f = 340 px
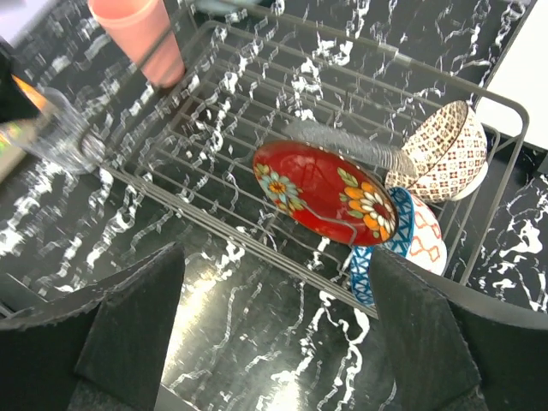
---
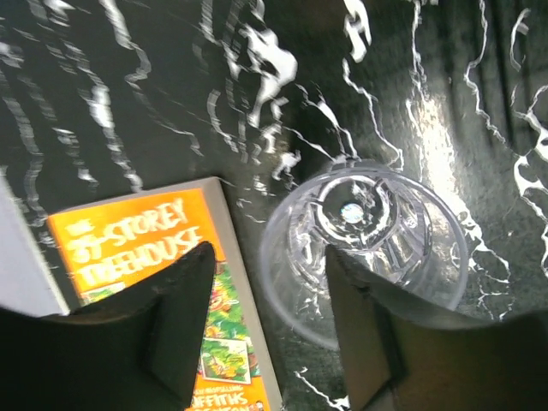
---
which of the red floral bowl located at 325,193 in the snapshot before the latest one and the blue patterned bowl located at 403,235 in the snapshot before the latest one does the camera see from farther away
the red floral bowl
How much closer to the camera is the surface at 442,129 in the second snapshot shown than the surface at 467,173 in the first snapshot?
10.9 cm
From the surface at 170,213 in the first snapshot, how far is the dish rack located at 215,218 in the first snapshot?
6.5 cm
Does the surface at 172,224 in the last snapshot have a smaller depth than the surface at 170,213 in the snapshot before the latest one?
yes
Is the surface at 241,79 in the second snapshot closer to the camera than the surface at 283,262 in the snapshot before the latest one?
yes
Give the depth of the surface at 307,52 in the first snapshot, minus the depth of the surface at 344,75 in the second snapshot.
31.2 cm
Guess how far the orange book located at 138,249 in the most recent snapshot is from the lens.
23.3 cm
